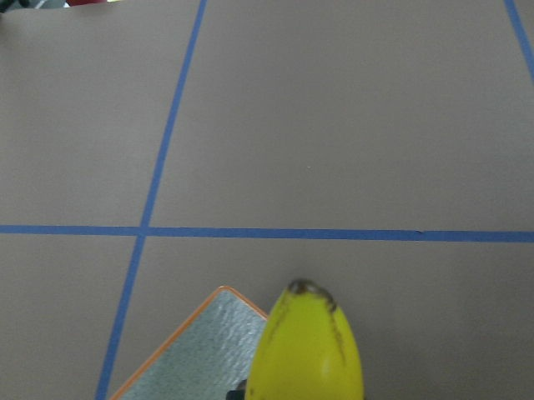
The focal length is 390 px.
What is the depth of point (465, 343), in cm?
29.7
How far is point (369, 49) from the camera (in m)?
0.465
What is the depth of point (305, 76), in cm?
46.3
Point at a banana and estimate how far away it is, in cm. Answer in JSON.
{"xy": [306, 357], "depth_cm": 12.5}
